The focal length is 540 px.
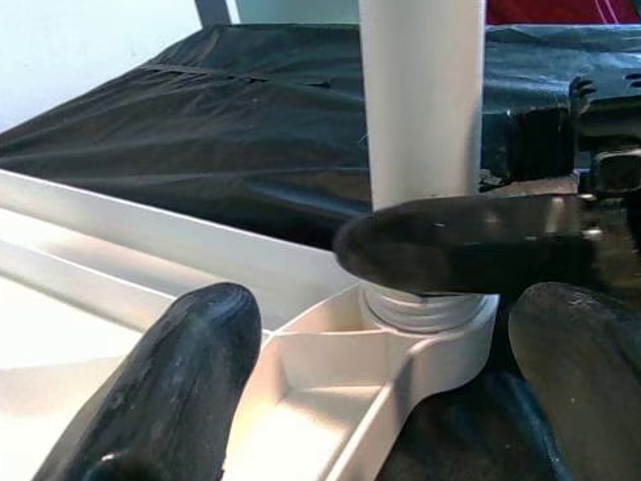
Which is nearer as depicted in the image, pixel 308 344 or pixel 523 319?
pixel 523 319

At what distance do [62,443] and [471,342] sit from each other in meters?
0.143

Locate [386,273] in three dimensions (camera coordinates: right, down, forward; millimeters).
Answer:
(20, 10, 158)

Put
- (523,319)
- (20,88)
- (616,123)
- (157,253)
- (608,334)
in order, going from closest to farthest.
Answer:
(608,334) → (523,319) → (616,123) → (157,253) → (20,88)

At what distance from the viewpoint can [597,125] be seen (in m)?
0.137

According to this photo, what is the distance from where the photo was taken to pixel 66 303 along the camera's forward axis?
25.6 centimetres

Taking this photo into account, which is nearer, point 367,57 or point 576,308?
point 576,308

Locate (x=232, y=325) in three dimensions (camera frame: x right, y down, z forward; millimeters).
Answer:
(-14, 14, 89)

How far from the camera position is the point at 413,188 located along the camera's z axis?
160 millimetres

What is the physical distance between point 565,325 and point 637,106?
8.5 cm

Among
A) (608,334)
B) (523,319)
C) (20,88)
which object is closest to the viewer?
(608,334)

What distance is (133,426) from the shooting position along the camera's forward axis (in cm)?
5.9

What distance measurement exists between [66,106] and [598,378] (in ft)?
2.044

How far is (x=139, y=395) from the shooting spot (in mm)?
63

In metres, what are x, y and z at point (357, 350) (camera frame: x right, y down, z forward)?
(0.012, 0.037, 0.178)

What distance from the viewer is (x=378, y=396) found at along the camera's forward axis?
163mm

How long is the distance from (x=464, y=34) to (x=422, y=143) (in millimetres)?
30

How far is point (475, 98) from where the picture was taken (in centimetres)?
15.0

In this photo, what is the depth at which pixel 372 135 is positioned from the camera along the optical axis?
0.534 feet

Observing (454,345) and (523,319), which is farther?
(454,345)

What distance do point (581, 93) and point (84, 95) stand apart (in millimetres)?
564

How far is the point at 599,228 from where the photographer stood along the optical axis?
0.425 feet

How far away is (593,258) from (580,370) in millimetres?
64
